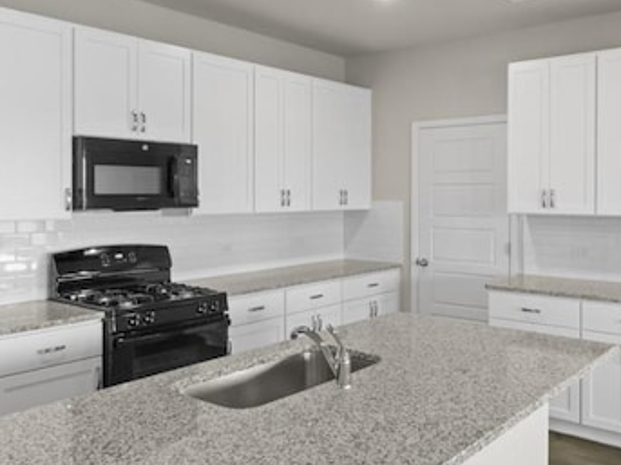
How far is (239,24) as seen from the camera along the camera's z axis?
15.3 feet

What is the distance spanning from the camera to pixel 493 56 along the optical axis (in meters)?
4.83

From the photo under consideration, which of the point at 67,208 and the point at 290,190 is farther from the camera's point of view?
the point at 290,190

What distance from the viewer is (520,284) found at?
427cm

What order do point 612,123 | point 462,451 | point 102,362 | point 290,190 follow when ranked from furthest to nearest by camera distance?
1. point 290,190
2. point 612,123
3. point 102,362
4. point 462,451

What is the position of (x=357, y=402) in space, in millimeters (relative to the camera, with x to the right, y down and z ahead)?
(134, 472, 1913)

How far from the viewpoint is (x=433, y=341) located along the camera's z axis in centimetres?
263

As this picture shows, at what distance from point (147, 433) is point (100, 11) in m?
2.98

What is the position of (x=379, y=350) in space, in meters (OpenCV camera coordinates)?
(0.26, 0.43, 2.50)

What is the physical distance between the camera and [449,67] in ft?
16.7

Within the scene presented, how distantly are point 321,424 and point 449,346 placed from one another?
0.94 meters

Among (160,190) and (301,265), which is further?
(301,265)

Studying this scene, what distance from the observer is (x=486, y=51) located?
16.0 feet

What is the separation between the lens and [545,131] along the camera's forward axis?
4.25m

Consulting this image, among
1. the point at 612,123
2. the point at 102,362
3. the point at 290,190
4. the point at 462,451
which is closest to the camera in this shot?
the point at 462,451

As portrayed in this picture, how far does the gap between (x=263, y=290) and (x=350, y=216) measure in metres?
1.74

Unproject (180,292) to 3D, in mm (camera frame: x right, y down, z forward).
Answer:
(-714, 321, 3747)

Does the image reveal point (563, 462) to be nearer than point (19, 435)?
No

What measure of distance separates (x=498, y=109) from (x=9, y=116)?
3287 mm

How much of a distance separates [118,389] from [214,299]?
5.58ft

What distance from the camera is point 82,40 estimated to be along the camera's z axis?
3.46 m

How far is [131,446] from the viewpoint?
160cm

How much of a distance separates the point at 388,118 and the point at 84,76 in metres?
2.74
